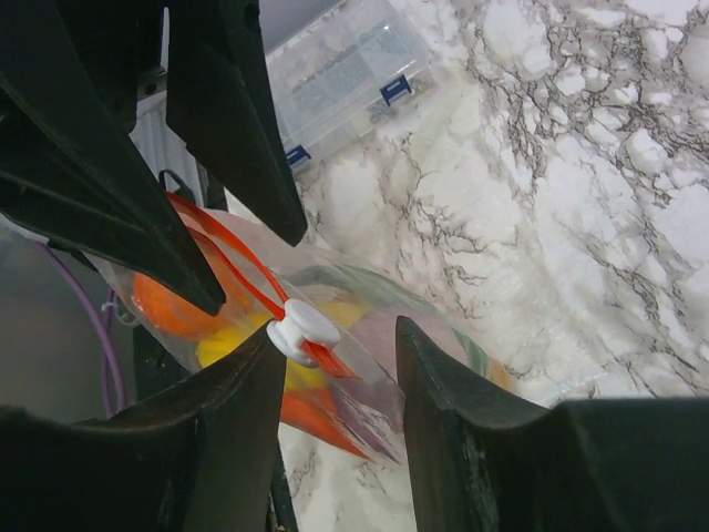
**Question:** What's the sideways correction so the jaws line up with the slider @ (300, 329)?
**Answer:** 0.008 meters left.

